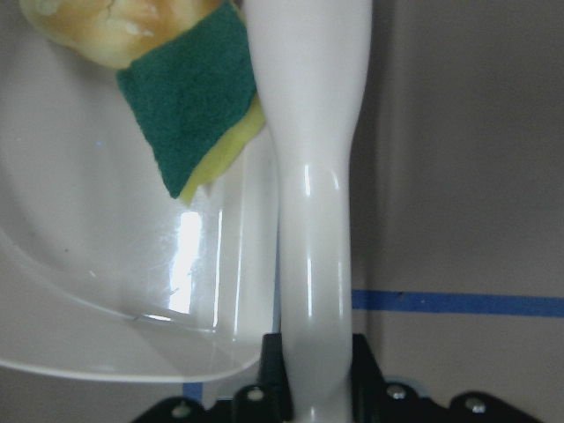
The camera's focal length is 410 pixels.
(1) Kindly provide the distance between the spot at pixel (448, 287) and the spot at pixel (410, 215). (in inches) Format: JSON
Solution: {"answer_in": 1.6}
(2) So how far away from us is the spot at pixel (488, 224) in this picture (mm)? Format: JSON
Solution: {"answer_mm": 197}
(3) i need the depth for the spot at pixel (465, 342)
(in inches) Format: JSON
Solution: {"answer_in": 7.9}
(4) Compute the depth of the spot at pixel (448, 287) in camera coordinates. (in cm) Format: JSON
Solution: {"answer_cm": 20.0}
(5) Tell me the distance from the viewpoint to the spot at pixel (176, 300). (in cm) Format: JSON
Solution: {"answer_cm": 20.1}
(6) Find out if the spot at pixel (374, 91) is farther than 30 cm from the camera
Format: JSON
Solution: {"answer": false}
